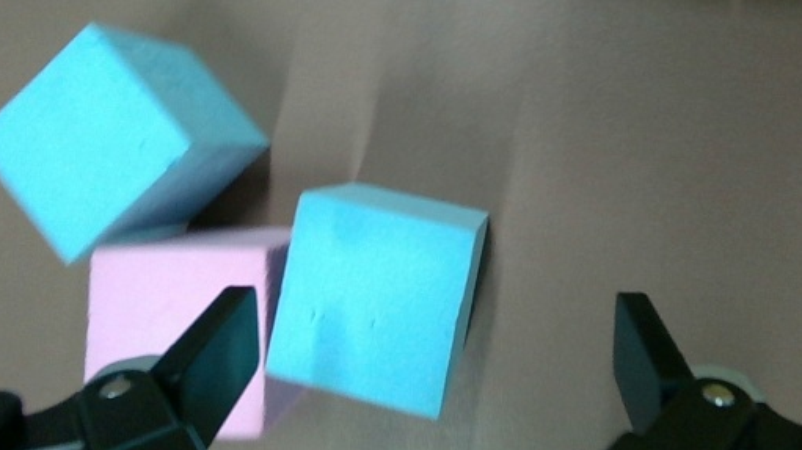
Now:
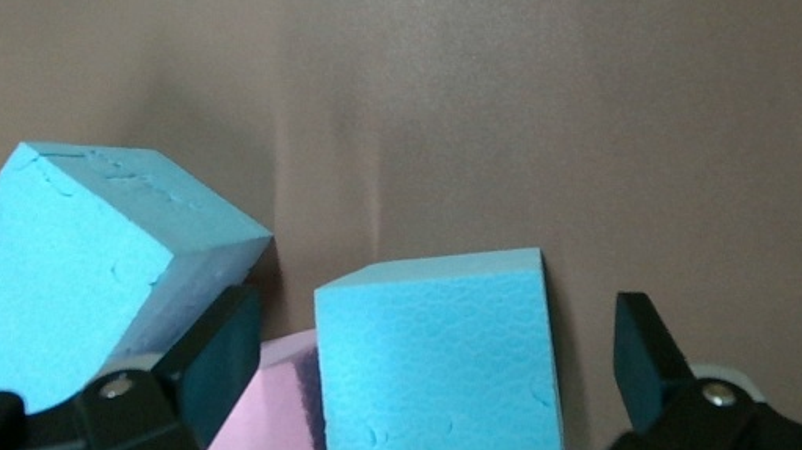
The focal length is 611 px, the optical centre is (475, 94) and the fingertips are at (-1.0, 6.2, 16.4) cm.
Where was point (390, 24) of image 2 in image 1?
out of view
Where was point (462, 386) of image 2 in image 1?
[391, 298]
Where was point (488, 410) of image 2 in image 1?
[405, 322]
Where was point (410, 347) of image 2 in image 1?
[360, 259]
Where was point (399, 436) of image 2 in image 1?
[332, 320]
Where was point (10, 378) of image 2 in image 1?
[48, 205]
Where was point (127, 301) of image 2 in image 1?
[147, 173]
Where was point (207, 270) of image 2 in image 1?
[212, 162]
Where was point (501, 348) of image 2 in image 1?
[429, 280]
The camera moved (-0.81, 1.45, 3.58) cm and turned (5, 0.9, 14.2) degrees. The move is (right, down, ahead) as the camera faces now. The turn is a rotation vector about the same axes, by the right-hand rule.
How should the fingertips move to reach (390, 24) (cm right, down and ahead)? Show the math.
In image 1: out of view, so can't triangulate
Estimated depth ≈ 23.0 cm
Right of the camera = (x - centre x) · depth / focal length = (390 - 475) · 23.0 / 611 = -3.2 cm
Down from the camera = (y - centre y) · depth / focal length = (24 - 94) · 23.0 / 611 = -2.6 cm
From the fingertips = (right, down, depth) - fingertips = (-3.2, -2.6, 23.0) - (-1.0, 6.2, 16.4) = (-2.2, -8.8, 6.6) cm
If I closed now, would that point be between the fingertips? no
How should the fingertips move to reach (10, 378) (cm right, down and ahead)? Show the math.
In image 1: (48, 205)
Lens distortion: small
Corrected for the turn = (48, 205) rotated by (-5, -0.9, -14.2) degrees = (70, 370)
Shift in x = 70 - 10 = 60 px
Pixels from centre = 70 - 475 = -405 px
Depth = (focal length · move right - pixels from centre · move ahead) / shift = (611 · (-0.81) - (-405) · 3.58) / 60 = (-494.91 - (-1449.9)) / 60 = 954.99 / 60 = 15.9 cm
Right of the camera = (x - centre x) · depth / focal length = (10 - 475) · 15.9 / 611 = -12.1 cm
Down from the camera = (y - centre y) · depth / focal length = (378 - 94) · 15.9 / 611 = 7.4 cm
From the fingertips = (right, down, depth) - fingertips = (-12.1, 7.4, 15.9) - (-1.0, 6.2, 16.4) = (-11.1, 1.2, -0.5) cm
If I closed now, would that point be between the fingertips? no
